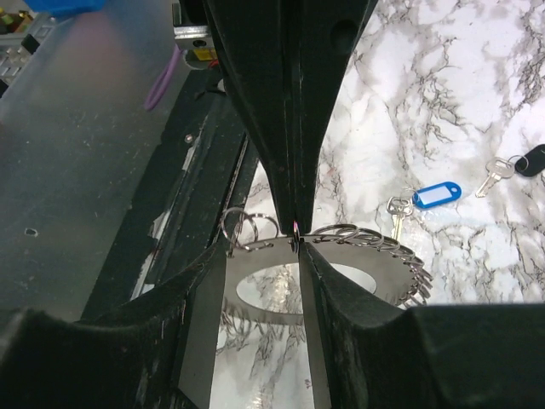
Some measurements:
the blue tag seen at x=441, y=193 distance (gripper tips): 26 centimetres
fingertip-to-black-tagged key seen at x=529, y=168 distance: 32 centimetres
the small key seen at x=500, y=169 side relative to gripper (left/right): Right
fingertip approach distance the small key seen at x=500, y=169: 16 centimetres
